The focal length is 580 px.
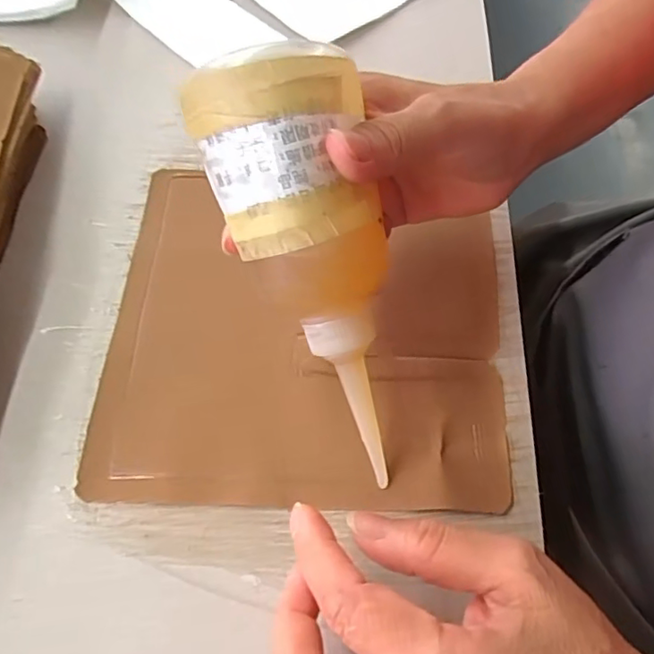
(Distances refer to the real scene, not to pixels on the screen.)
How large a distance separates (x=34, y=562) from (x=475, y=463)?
7.64 inches

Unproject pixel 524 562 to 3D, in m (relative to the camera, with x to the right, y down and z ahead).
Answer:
(0.069, 0.082, 0.194)

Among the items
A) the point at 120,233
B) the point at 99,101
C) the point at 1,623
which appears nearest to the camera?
the point at 1,623

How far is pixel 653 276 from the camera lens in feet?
0.937

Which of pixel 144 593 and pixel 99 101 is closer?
pixel 144 593

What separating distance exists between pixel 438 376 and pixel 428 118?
124 millimetres

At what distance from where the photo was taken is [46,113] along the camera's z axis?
0.380 m

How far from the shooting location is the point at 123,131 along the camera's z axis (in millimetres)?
377

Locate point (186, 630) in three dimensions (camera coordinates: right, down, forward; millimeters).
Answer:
(-55, 123, 242)

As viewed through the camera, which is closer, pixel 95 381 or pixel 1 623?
pixel 1 623

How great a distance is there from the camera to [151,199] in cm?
35.0

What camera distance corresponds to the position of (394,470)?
0.871 feet

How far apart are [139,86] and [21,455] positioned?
243 mm

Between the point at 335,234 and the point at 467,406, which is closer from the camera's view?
the point at 335,234

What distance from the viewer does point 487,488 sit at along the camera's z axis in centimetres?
25.9

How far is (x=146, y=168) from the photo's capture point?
360mm

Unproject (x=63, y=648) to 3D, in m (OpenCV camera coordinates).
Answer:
(-0.102, 0.127, 0.242)

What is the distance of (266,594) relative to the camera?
9.64 inches

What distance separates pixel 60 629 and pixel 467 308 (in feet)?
0.761

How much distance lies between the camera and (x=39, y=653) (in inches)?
9.50

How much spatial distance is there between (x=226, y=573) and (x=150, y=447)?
2.69 inches

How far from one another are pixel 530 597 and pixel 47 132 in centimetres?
36.2

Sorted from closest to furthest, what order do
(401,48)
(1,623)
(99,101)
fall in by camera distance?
(1,623)
(99,101)
(401,48)
